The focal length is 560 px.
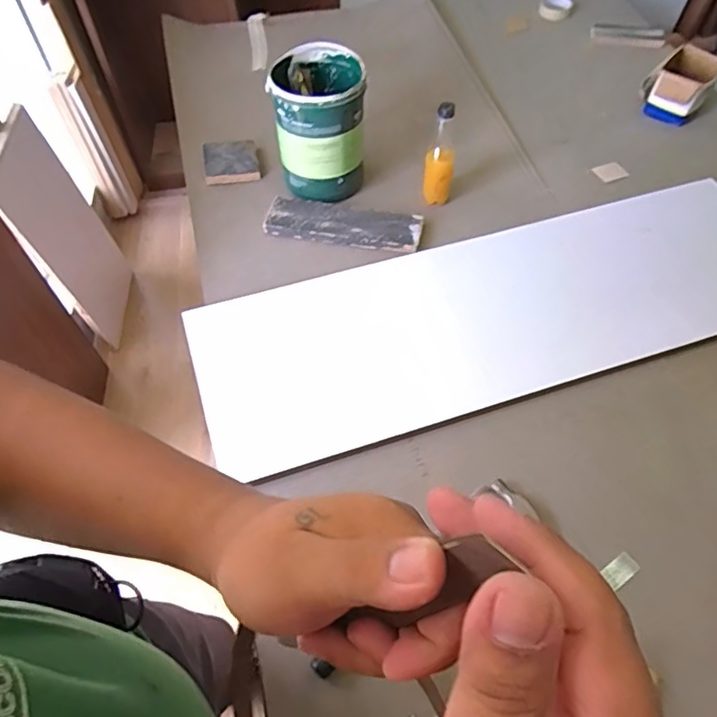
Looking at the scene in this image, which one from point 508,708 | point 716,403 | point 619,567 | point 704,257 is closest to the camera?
point 508,708

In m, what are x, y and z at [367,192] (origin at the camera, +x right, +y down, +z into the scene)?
(0.018, -0.331, 1.134)

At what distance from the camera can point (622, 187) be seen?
116.2 cm

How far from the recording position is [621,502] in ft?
2.57

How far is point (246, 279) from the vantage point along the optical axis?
41.61 inches

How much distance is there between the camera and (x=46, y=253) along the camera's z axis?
1484mm

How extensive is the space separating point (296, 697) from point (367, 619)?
48.5cm

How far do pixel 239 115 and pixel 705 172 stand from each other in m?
1.04

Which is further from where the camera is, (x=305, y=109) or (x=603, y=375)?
(x=305, y=109)

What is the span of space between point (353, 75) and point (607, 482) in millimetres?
827

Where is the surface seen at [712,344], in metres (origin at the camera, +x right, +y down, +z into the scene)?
(0.569, -0.022, 0.912)

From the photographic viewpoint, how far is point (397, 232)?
104.8cm

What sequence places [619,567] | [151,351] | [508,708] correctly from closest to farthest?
[508,708] < [619,567] < [151,351]

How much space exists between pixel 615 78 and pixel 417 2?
1.873 feet

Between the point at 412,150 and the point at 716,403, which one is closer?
the point at 716,403

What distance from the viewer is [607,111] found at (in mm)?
1288

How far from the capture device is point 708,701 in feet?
2.02

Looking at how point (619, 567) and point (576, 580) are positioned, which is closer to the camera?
point (576, 580)

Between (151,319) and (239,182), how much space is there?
2.288 feet

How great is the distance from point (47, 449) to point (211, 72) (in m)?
1.36

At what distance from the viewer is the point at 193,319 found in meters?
0.95

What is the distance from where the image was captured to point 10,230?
4.490 feet

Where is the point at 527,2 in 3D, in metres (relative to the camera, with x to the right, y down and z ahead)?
(0.460, -0.969, 1.572)
